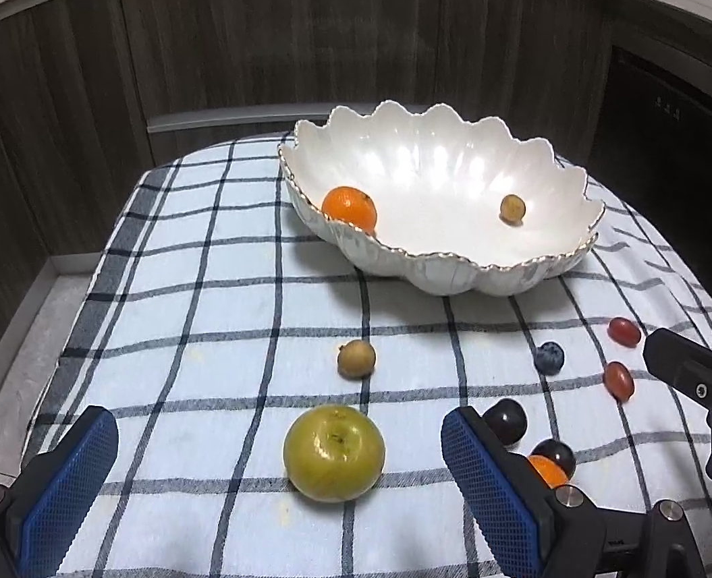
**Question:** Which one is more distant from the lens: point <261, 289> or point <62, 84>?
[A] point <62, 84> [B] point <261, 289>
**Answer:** [A] point <62, 84>

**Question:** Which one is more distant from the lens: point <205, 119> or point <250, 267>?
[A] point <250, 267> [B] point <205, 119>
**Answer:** [B] point <205, 119>

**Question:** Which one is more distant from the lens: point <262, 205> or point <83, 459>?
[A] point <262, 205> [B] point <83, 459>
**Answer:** [A] point <262, 205>

